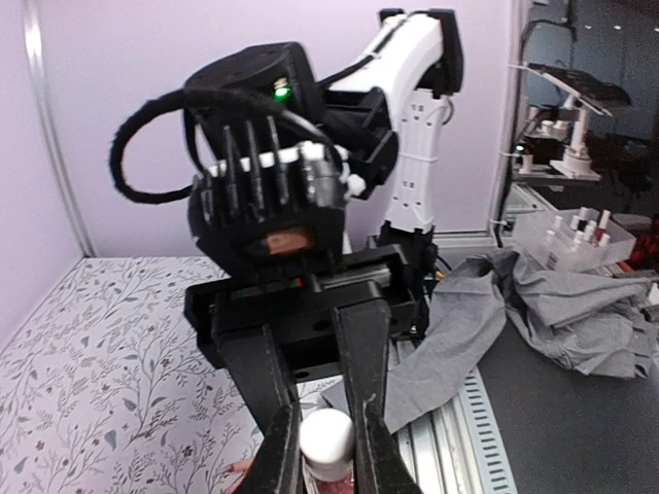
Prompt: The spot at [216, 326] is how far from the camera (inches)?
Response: About 5.3 in.

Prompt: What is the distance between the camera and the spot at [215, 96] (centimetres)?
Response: About 10.0 cm.

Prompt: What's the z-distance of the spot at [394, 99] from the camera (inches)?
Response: About 11.4 in.

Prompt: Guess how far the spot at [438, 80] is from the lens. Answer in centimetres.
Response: About 38.4 cm.

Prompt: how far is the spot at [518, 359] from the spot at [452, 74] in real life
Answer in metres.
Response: About 0.405 m.

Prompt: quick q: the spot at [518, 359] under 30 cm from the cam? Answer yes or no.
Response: No.

